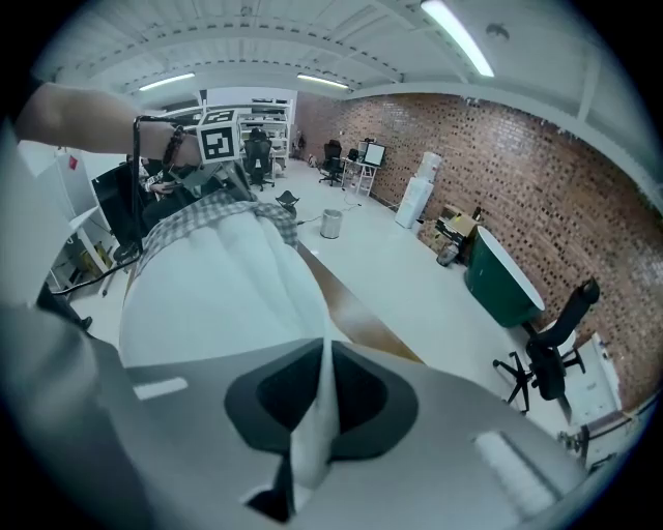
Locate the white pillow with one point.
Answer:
(224,285)

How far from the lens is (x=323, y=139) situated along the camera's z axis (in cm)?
496.1

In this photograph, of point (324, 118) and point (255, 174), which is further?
point (324, 118)

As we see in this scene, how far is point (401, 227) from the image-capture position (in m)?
2.71

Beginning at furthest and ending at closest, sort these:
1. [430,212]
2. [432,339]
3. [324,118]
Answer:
1. [324,118]
2. [430,212]
3. [432,339]

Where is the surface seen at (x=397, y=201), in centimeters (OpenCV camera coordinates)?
(153.4, -135.7, 318.4)

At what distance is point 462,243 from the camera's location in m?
1.95

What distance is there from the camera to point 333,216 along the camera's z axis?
2.01 m

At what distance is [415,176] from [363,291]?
2.32m

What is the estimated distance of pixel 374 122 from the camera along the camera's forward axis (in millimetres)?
3071

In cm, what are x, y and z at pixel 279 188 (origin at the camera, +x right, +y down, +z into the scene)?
(-107.6, -162.6, 319.9)

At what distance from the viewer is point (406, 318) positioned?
1297 millimetres

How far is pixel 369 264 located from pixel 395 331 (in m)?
0.81

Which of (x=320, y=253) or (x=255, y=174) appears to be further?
(x=255, y=174)

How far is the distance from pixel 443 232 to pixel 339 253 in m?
1.72

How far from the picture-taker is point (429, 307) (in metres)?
1.42

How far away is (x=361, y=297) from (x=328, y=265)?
481 millimetres

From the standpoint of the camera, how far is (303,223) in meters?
2.22
